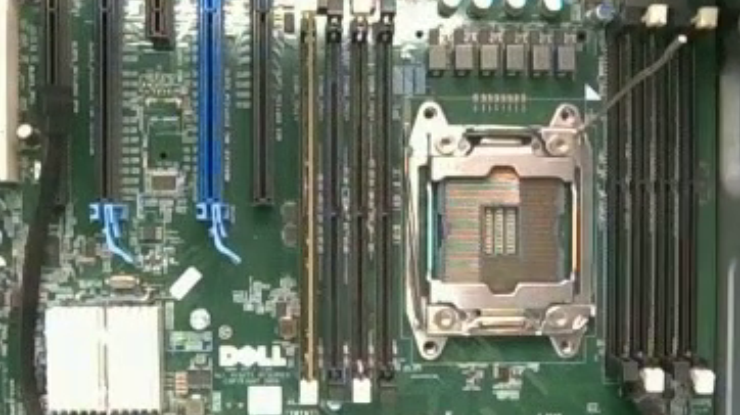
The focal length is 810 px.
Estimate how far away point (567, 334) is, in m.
0.331
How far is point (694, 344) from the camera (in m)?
0.329
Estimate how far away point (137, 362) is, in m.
0.318
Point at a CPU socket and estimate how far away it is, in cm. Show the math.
Position in the image: (501, 223)
Opposite edges: (499, 125), (499, 336)
Apparent size = 336 - 125 = 211 px
Real size ~ 8.5 cm
Distance = focal length * real size / apparent size = 810 * 8.5 / 211 = 32.6 cm
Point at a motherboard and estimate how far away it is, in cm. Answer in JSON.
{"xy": [364, 229], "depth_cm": 32.5}
